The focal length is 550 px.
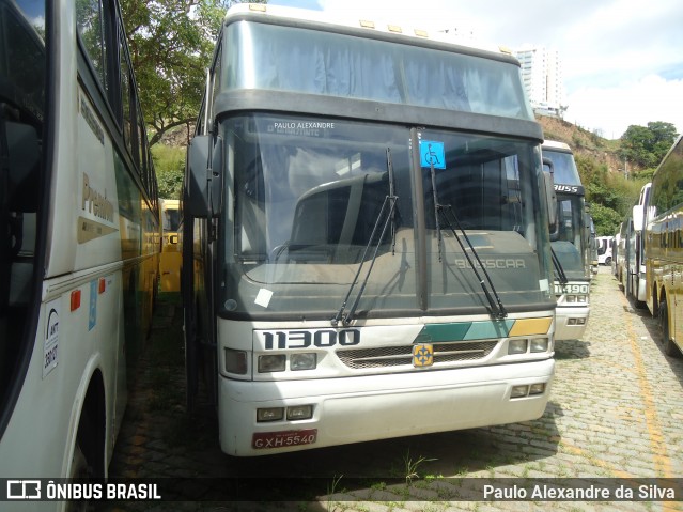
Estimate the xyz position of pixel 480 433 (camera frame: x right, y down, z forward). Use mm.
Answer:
(1292, 1650, 5138)

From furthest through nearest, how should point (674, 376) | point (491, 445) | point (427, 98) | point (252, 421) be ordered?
point (674, 376)
point (491, 445)
point (427, 98)
point (252, 421)

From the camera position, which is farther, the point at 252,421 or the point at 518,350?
the point at 518,350

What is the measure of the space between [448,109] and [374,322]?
5.58ft

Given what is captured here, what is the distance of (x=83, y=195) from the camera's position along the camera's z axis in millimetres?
2641

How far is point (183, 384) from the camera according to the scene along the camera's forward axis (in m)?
6.65

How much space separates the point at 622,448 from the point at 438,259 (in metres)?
2.70

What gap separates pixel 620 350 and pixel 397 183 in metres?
7.46

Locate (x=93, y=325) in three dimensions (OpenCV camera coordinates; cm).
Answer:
(-138, 39, 308)

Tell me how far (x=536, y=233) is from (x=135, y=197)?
417cm

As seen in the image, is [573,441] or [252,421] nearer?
[252,421]

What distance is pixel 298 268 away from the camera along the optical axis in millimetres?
3590

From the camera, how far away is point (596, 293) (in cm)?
2043

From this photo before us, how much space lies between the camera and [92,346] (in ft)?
9.77

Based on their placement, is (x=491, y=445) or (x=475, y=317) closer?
(x=475, y=317)

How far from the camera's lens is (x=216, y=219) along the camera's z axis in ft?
12.1

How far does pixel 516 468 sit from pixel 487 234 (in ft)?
6.26

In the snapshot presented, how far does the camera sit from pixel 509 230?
428cm

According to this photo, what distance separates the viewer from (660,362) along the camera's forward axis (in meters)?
8.57

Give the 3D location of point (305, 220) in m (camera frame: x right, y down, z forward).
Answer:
(-0.24, -0.23, 3.65)

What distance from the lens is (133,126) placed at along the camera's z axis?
237 inches

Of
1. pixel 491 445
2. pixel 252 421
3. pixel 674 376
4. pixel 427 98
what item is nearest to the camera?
pixel 252 421

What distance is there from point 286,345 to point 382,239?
957 mm
